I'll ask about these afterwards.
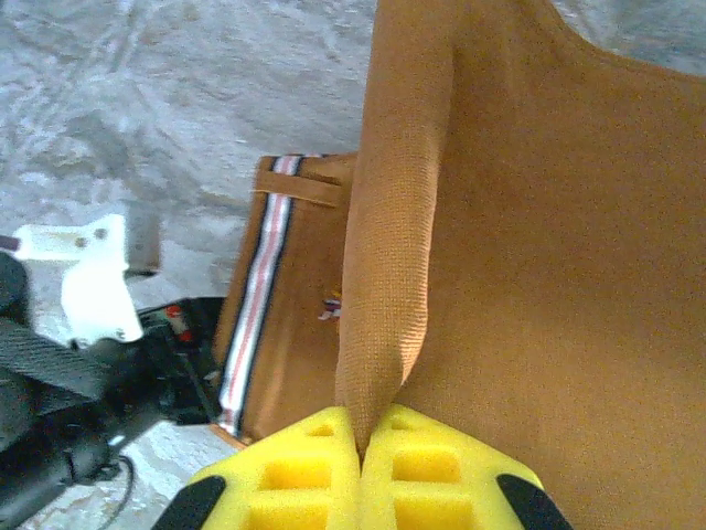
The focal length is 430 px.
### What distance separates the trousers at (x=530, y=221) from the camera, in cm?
Close to 21.2 cm.

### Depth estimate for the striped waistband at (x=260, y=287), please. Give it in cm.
It's roughly 26.3 cm from the lens.

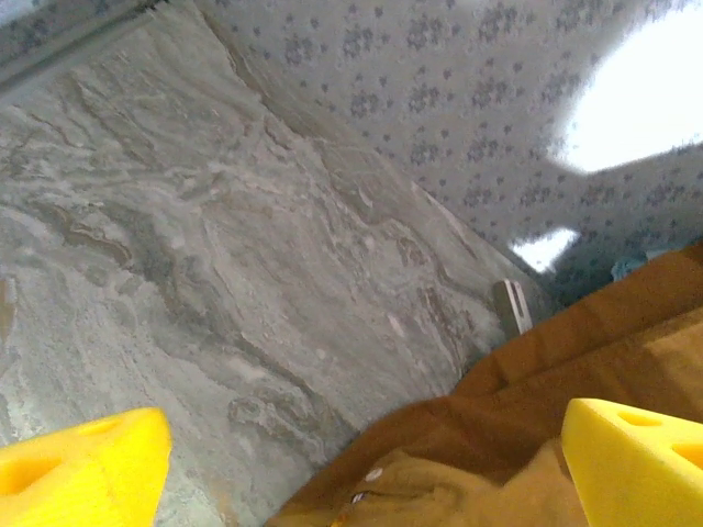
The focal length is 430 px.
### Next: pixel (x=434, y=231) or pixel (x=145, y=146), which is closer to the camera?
Pixel (x=145, y=146) is nearer the lens.

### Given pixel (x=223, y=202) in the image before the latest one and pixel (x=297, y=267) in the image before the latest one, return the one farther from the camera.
Pixel (x=223, y=202) in the image before the latest one, I'd say.

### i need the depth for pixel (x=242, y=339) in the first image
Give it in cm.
That's 25.9 cm.

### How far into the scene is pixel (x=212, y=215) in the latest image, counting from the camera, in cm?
Maybe 43.8 cm.

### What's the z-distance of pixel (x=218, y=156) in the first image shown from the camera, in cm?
The camera is 34.0 cm from pixel (x=218, y=156) in the first image shown.

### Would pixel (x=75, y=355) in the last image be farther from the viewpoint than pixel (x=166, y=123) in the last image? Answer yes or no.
No

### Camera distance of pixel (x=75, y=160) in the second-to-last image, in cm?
39.0 cm or so.

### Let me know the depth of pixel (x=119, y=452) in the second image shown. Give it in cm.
The camera is 7.6 cm from pixel (x=119, y=452) in the second image shown.

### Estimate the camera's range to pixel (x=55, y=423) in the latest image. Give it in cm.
Roughly 29.6 cm.

